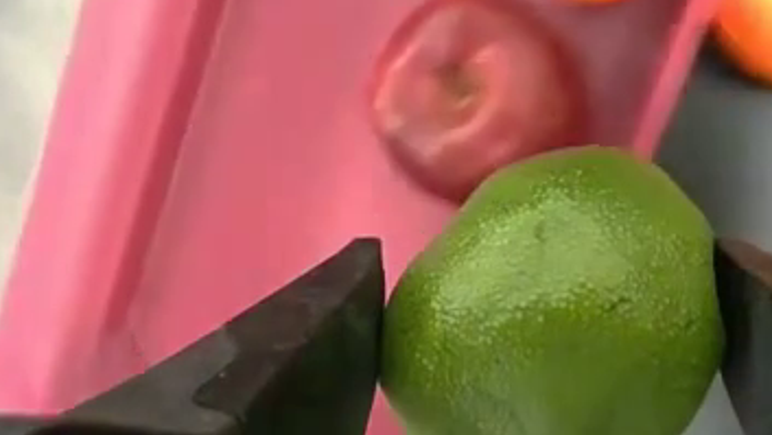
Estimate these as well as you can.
Query: If we only count the gripper's forward direction, how far is the pink bin at (x=248, y=73) from the fingertips? A rough figure will do.
Result: Around 183 mm
Query: how should u move the fingers to reach the apple at (x=477, y=92) (side, height, depth)
A rough figure will do.
Result: Left by 12 mm, up by 3 mm, forward by 88 mm
Query: What's the sideways correction so the jaws line up with the pink bin at (x=248, y=73)? A rough figure will do.
Result: Left by 106 mm
